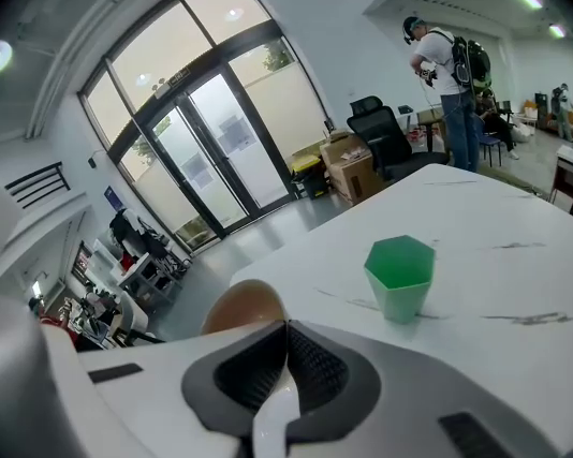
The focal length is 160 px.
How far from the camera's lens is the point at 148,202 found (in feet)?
8.524

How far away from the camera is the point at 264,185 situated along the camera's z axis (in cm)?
269.1

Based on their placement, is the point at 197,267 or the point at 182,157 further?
the point at 197,267

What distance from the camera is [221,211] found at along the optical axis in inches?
111.91

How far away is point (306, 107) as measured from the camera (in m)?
2.129

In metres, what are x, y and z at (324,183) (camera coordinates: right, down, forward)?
(0.564, -0.678, 2.366)

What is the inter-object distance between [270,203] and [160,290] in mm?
2519

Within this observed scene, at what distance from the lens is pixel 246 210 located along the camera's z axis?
2.844 m

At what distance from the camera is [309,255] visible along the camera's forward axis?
1.127 feet

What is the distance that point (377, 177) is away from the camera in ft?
5.427

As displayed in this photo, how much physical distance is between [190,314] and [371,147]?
104.59 inches

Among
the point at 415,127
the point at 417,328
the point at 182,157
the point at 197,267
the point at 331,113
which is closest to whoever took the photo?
the point at 417,328

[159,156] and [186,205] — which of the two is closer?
[159,156]

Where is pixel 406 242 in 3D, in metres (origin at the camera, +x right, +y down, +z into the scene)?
(0.124, 0.013, 0.146)

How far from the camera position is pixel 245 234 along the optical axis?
272.2 centimetres

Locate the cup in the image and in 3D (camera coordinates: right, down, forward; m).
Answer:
(399, 278), at (0.124, 0.052, 0.151)

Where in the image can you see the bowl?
(244,306)

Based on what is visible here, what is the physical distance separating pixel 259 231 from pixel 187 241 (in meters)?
1.752

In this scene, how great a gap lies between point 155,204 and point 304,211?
110.02 inches
